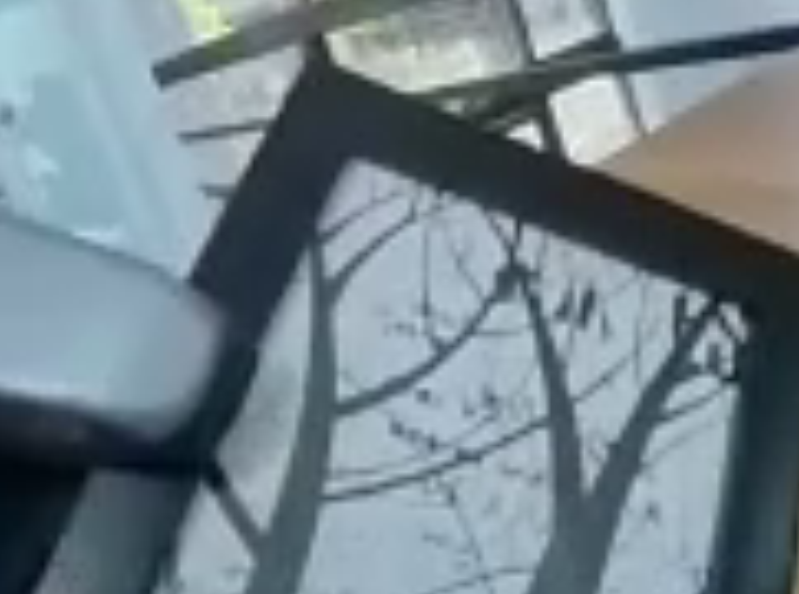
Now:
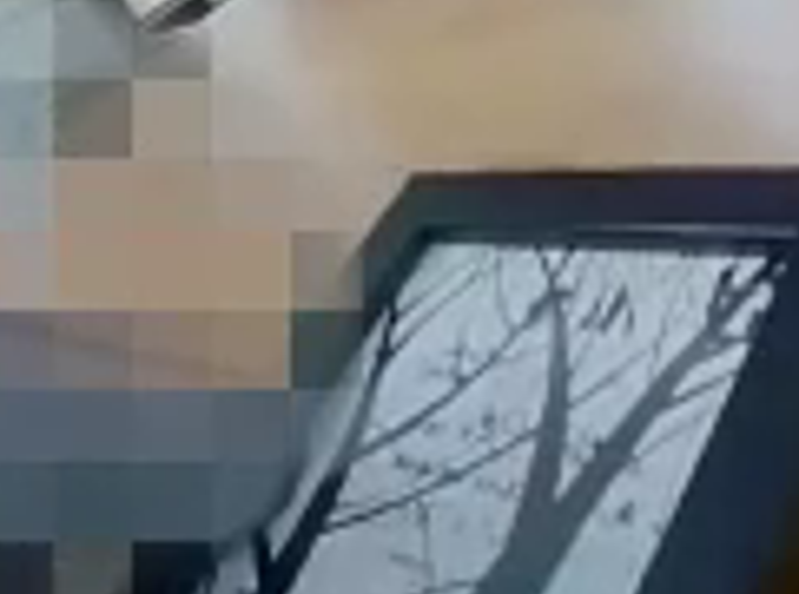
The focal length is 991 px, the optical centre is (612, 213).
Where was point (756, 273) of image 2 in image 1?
moved
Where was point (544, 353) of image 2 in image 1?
moved
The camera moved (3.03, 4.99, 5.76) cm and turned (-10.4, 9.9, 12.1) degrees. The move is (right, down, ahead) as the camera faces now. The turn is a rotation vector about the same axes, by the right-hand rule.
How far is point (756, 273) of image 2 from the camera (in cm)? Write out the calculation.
Match in image 1: it moved, so can't triangulate
Estimated depth ≈ 13.6 cm
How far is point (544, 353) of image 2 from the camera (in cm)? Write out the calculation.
Match in image 1: it moved, so can't triangulate
Estimated depth ≈ 14.2 cm
